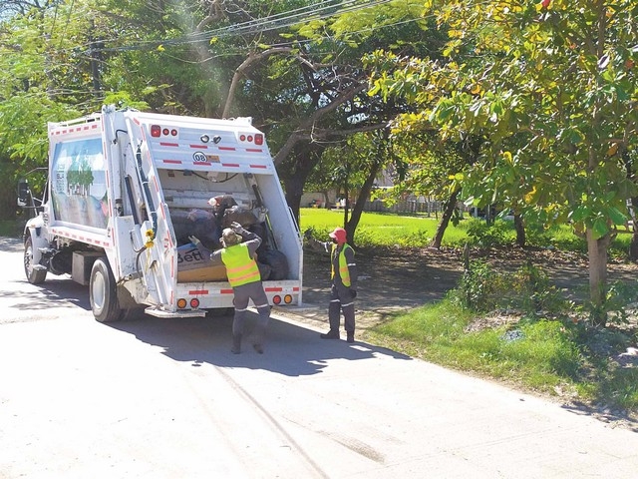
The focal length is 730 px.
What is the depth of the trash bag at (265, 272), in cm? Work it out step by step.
Edges: (260, 261), (265, 281)
True size ≈ 25.1 cm
Apparent size = √((265 - 260)² + (281 - 261)²) = 21 px
Distance from the camera = focal length × true size / apparent size = 730 × 25.1 / 21 = 872.5 cm
